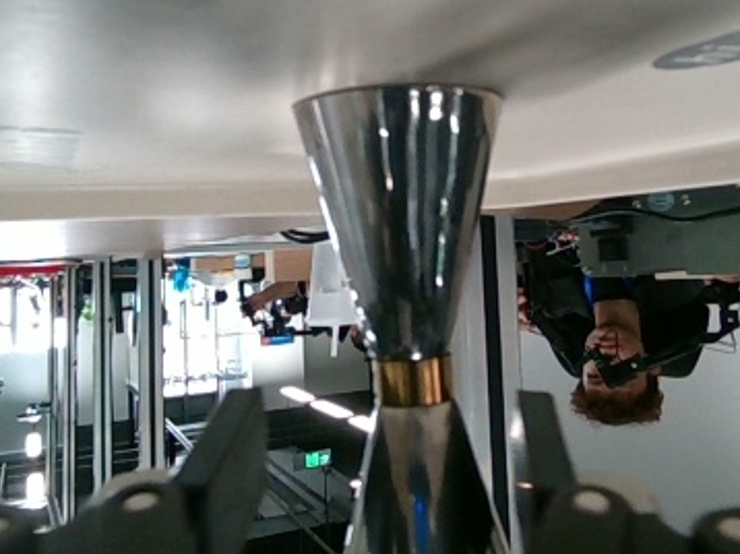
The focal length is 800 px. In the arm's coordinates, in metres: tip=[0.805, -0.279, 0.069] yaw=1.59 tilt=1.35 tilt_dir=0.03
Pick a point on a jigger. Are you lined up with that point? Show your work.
Jigger: at (399, 154)
Going straight down, the gripper lands at: (367, 128)
Offset right in the picture ≈ 0.009 m
Offset up in the picture ≈ 0.031 m, ignoring height (the point only appears below the landing spot because of the viewpoint)
Picture right, in the arm's axes = (cos(yaw), sin(yaw)) = (cos(1.59), sin(1.59)) = (-0.019, 1.000)
Picture up, in the arm's axes = (-sin(yaw), cos(yaw)) = (-1.000, -0.019)
Move = offset right · picture right + offset up · picture up = 0.009 · (-0.019, 1.000) + 0.031 · (-1.000, -0.019) = (-0.031, 0.008) m
Goal = tip + move = (0.805, -0.279) + (-0.031, 0.008) = (0.774, -0.271) m
Distance to move = √((-0.031)² + 0.008²) = 0.032 m
Lined up (within 0.02 m)? 0.032 ≥ 0.02, so no
